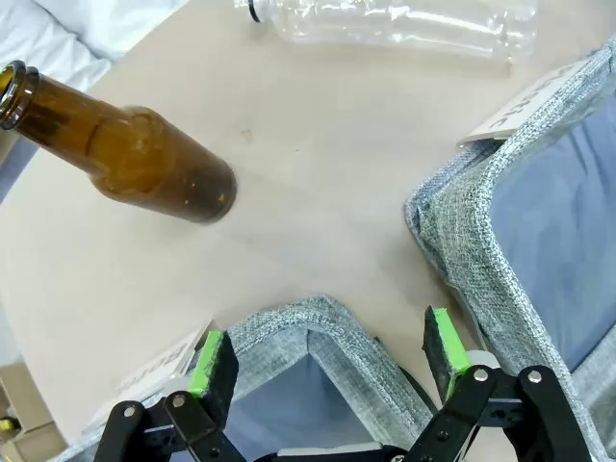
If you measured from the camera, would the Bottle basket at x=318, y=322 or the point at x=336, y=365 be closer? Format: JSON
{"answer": "Bottle basket at x=318, y=322"}
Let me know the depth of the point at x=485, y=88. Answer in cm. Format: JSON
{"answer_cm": 24.1}
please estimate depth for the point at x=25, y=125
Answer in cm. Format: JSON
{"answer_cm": 11.0}
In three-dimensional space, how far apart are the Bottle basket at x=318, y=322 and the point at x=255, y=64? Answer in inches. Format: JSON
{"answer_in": 8.7}
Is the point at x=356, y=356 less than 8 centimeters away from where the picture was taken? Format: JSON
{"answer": false}
